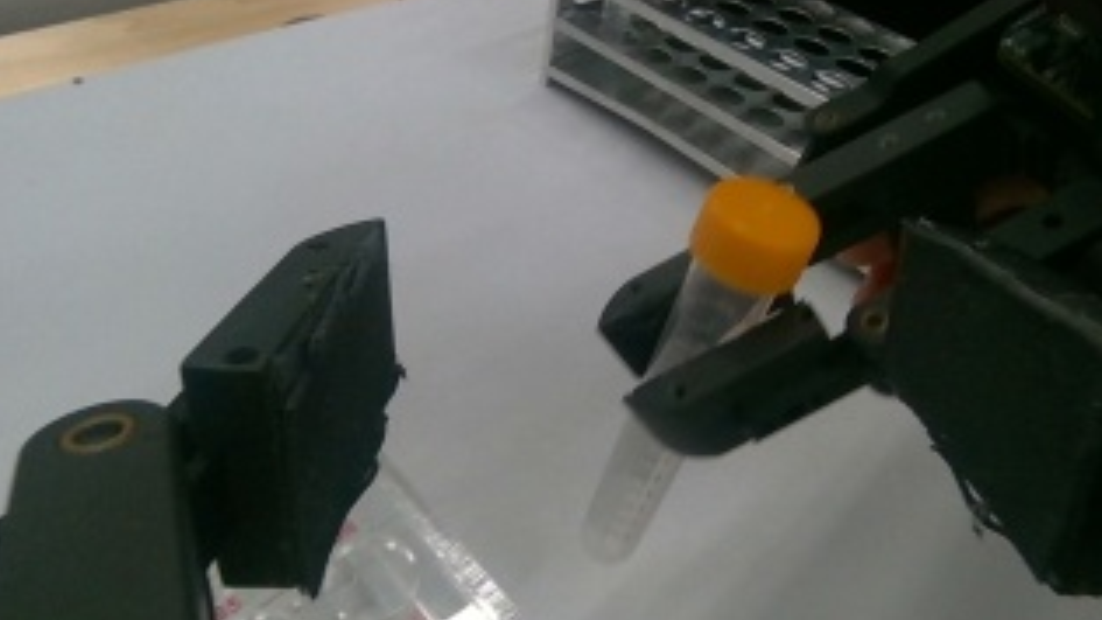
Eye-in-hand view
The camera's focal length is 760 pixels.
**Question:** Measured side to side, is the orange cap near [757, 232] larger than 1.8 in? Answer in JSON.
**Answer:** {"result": false}

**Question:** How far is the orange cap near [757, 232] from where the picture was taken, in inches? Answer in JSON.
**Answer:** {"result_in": 5.1}

